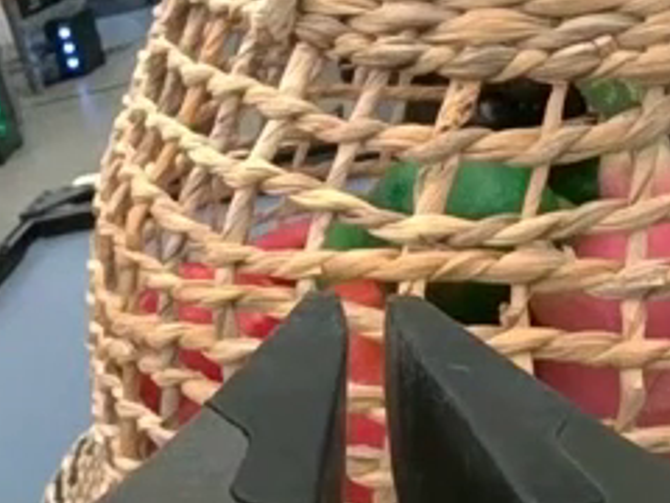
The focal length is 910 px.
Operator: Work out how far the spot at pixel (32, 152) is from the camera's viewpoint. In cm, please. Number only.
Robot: 472.8
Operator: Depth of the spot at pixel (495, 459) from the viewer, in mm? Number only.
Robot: 68
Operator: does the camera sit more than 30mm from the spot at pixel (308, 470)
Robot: Yes
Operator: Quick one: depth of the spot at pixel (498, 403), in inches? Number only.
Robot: 3.0
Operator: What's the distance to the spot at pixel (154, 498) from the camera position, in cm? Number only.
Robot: 6.1
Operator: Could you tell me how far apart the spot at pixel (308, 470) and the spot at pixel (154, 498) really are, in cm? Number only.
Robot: 1.1
